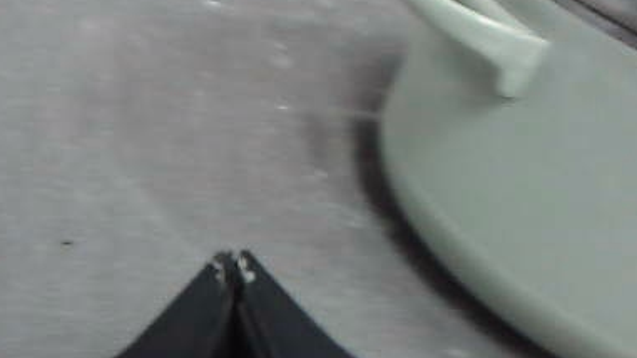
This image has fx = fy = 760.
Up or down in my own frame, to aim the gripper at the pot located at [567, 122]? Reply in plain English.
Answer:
Move down.
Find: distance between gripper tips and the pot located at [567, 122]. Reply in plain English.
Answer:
Distance is 7.0 inches.
